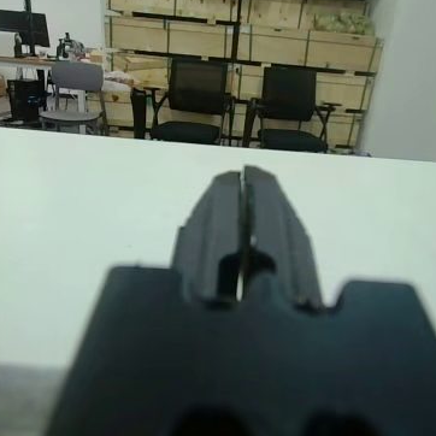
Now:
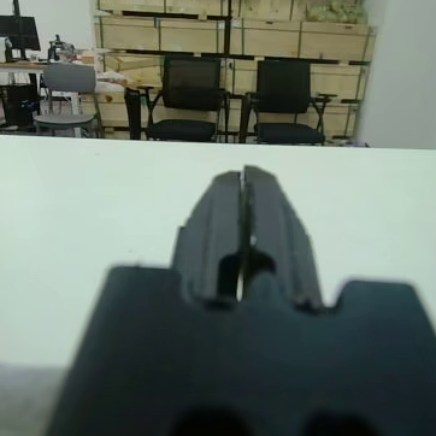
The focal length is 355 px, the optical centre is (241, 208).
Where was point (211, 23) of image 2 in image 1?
[220, 28]
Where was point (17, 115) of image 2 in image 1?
[23, 110]
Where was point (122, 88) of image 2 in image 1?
[128, 88]
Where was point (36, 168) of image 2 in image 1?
[40, 161]
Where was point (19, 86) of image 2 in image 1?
[27, 81]
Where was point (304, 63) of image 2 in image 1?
[310, 71]
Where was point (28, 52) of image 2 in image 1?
[37, 48]
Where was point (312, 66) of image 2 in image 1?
[318, 75]
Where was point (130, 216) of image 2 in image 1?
[130, 212]
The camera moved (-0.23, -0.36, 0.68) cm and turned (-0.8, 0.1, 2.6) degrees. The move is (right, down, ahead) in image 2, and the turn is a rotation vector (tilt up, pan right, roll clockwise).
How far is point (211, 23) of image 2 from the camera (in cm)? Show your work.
Match in image 1: (220, 28)
Lens distortion: small
With the camera's turn undone = (220, 28) rotated by (0.8, -0.1, -2.6) degrees = (211, 23)
Parallax in x = 211 - 211 = 0 px, too small to triangulate
Depth by eye ≈ 294.4 cm
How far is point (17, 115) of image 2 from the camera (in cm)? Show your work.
Match in image 1: (23, 110)
Lens distortion: small
With the camera's turn undone = (23, 110) rotated by (0.8, -0.1, -2.6) degrees = (17, 115)
Parallax in x = 17 - 17 = 0 px, too small to triangulate
Depth by eye ≈ 356.3 cm
